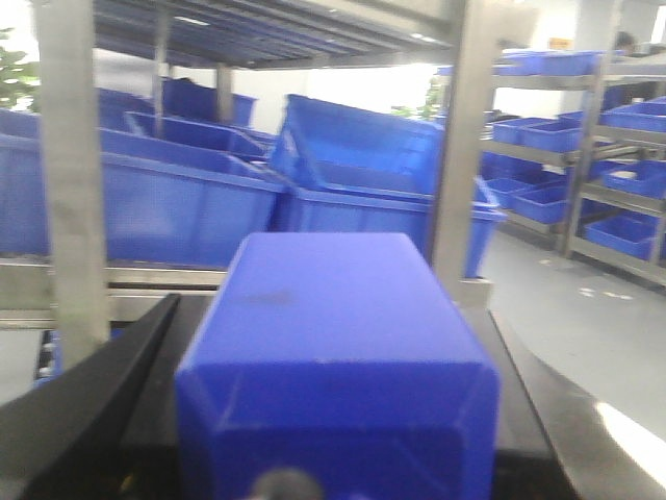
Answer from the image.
Q1. farther from camera: the spot at pixel (232, 243) or the spot at pixel (50, 131)?
A1. The spot at pixel (232, 243).

Q2. how far apart the spot at pixel (346, 476) and the spot at pixel (50, 131)
I need it in cm. A rough figure will do.
A2. 68 cm.

Q3. From this vantage point, how far off is the spot at pixel (364, 264) in cm? A rough figure will do.
A3. 10 cm.

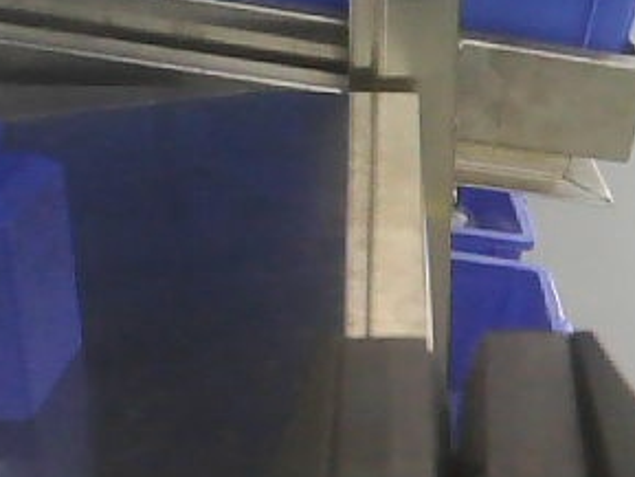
Q4. farther from camera: the spot at pixel (473, 104) or the spot at pixel (477, 398)?
A4. The spot at pixel (473, 104).

Q5. how far apart the spot at pixel (291, 245) and the spot at pixel (477, 398)
I need it in cm. A rough figure will do.
A5. 36 cm.

Q6. From this vantage point, how far off is the spot at pixel (396, 438) in cm? A rough figure will do.
A6. 10 cm.

